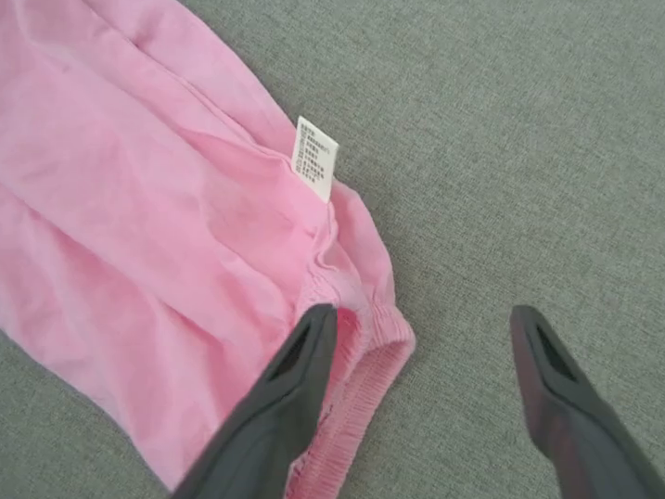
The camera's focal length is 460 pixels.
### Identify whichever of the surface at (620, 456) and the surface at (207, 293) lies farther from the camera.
the surface at (207, 293)

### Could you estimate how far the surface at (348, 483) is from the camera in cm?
approximately 20.3 centimetres

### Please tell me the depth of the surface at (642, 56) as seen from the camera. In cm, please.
approximately 25.6 centimetres

